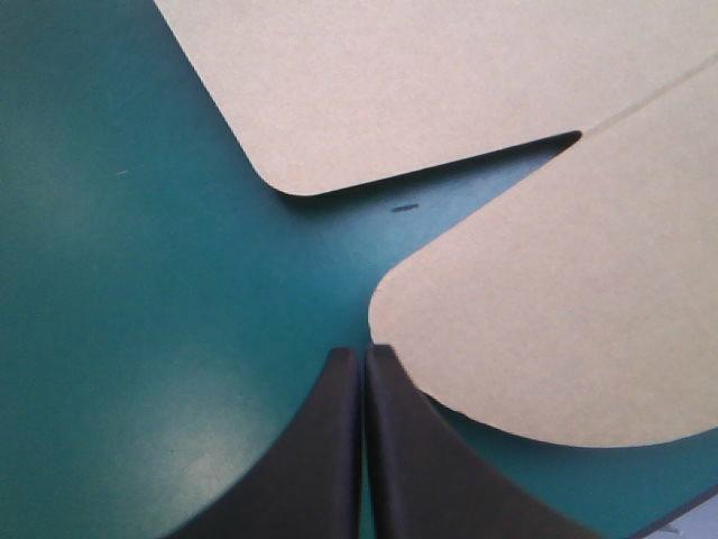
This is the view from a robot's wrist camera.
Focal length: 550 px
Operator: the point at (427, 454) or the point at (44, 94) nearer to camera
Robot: the point at (427, 454)
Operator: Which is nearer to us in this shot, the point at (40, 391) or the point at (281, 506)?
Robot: the point at (281, 506)
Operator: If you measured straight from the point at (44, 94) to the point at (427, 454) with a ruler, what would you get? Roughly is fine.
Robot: 0.21 m
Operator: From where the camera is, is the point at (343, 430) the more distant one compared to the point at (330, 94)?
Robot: no
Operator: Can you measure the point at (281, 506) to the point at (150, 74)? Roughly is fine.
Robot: 0.19 m
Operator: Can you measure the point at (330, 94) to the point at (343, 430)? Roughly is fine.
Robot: 0.14 m
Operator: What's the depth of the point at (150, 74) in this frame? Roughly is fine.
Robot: 0.21 m
